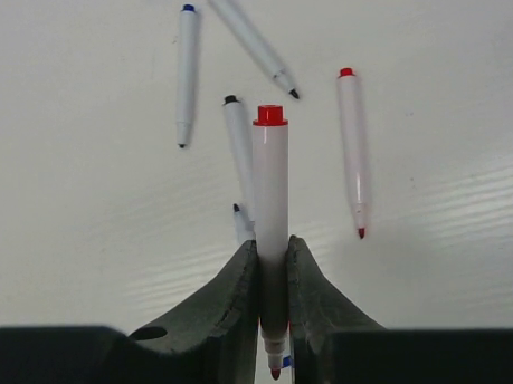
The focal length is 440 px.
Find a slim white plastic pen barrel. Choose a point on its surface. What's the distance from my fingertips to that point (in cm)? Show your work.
Where the fingertips would meet: pixel (274, 250), depth ≈ 14.9 cm
Slim white plastic pen barrel: pixel (349, 92), depth ≈ 23.1 cm
Forward = object depth − fingertip depth = 23.1 − 14.9 = 8.2 cm
Right of the fingertips ≈ 3.6 cm
Down from the fingertips ≈ -7.2 cm
Total distance = √(forward² + right² + down²) = √(8.2² + 3.6² + (-7.2)²) = 11.5 cm
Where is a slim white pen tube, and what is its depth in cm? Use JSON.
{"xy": [241, 28], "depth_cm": 24.8}
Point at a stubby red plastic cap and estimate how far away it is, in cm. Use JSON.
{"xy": [269, 114], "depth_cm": 11.9}
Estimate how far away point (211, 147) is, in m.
0.249
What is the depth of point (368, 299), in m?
0.219
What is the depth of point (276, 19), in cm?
24.8
